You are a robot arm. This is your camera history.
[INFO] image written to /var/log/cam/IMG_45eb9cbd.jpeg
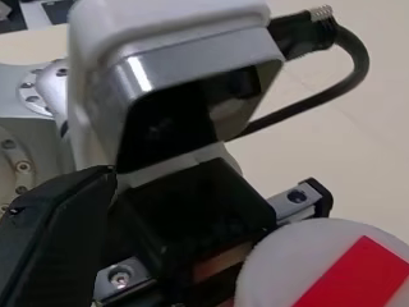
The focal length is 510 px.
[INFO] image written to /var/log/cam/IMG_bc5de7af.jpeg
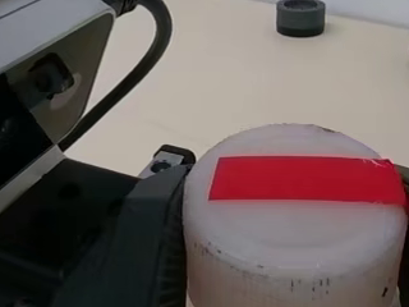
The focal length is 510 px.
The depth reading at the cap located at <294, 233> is 7.7 centimetres.
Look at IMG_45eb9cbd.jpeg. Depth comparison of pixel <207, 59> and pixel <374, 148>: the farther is pixel <374, 148>.
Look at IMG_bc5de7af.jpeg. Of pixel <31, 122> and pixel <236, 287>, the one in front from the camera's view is pixel <236, 287>.
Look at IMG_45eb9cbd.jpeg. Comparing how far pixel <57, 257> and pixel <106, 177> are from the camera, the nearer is pixel <57, 257>.
